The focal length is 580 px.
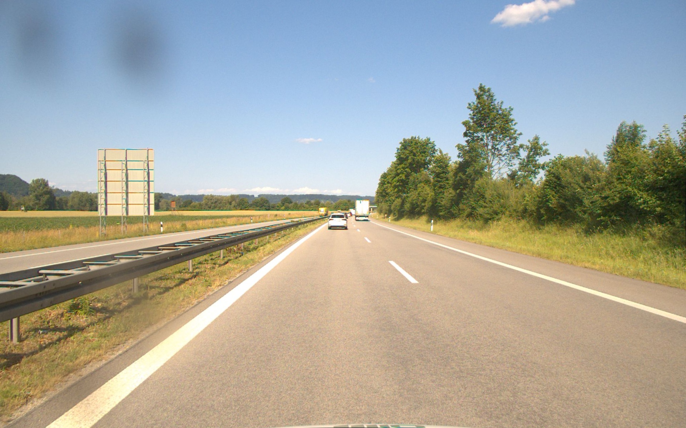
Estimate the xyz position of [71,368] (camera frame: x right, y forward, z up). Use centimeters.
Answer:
(-263, 547, -144)

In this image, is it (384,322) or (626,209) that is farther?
(626,209)

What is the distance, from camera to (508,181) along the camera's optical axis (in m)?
45.4

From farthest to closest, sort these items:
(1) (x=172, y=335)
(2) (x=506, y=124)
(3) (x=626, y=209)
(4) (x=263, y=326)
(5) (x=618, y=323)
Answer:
(2) (x=506, y=124) > (3) (x=626, y=209) > (5) (x=618, y=323) > (4) (x=263, y=326) > (1) (x=172, y=335)

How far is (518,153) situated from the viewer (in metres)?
51.7

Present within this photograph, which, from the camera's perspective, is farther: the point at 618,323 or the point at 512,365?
the point at 618,323

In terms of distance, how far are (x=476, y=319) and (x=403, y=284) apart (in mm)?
3986

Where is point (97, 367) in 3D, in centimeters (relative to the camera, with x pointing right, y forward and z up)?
(-248, 569, -148)

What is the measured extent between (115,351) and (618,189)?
907 inches

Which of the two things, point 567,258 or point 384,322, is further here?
point 567,258

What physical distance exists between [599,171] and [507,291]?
1894cm

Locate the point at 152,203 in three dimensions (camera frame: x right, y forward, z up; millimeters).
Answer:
(-17904, 52597, 615)

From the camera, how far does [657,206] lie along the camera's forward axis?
2110cm

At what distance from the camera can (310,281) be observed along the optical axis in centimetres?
1304

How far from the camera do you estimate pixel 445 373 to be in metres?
5.60

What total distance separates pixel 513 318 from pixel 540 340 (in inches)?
58.7

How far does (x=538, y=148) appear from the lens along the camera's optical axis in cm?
5026

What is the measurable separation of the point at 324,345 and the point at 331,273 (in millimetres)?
8037

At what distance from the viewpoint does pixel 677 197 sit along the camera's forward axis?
2055 centimetres

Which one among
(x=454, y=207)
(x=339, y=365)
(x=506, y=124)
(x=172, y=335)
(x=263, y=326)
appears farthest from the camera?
(x=454, y=207)

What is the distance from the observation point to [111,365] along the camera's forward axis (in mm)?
5695

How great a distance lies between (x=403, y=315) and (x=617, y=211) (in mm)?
19469

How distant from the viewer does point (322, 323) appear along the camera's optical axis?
806 centimetres
